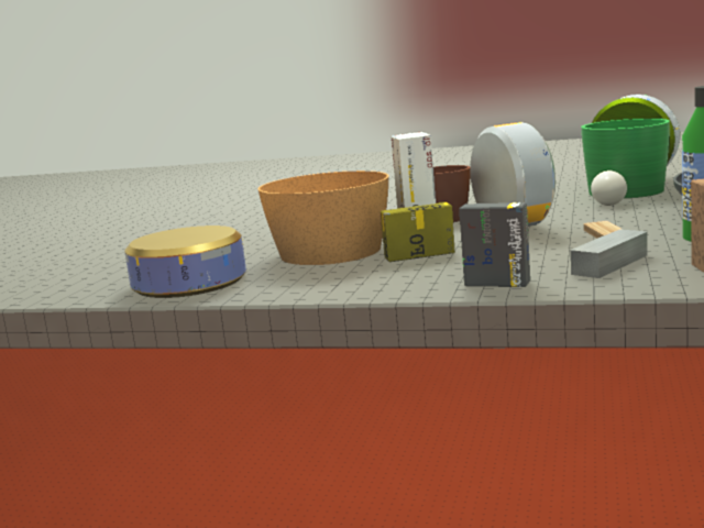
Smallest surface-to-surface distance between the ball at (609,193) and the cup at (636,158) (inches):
0.5 in
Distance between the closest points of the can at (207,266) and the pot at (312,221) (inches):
1.1 in
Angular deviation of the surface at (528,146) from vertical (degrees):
40 degrees
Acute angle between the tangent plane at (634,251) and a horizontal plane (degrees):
90 degrees
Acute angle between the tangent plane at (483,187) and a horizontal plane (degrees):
90 degrees
